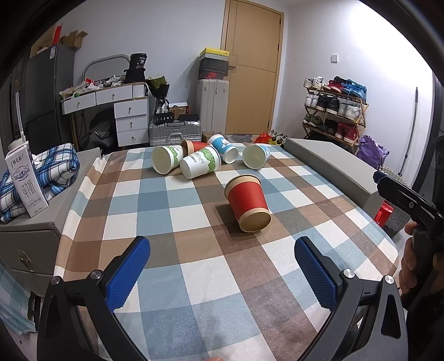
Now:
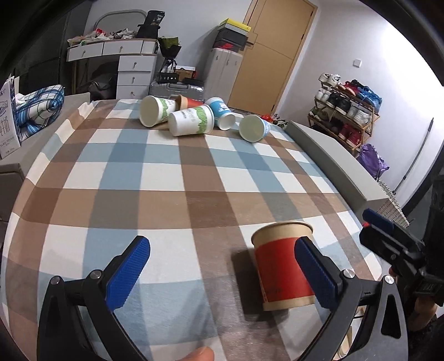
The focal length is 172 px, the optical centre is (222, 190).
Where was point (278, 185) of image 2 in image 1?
[287, 203]
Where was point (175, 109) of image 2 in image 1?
[184, 154]
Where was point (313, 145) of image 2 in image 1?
[312, 156]
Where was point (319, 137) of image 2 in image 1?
[316, 146]
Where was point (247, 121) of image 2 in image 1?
[249, 151]
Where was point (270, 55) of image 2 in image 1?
[254, 74]
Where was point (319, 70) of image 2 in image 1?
[302, 76]
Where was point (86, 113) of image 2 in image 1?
[101, 167]
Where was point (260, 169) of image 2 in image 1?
[269, 193]
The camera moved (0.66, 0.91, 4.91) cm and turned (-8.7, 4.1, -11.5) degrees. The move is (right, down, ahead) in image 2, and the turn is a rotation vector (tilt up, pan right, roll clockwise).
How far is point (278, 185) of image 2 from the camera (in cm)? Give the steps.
Same point in image 1: (287, 203)
Lens distortion: too large to triangulate
Estimated depth ≈ 32.2 cm
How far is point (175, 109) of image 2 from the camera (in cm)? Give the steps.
Same point in image 1: (184, 154)
Lens distortion: too large to triangulate
Estimated depth ≈ 36.6 cm
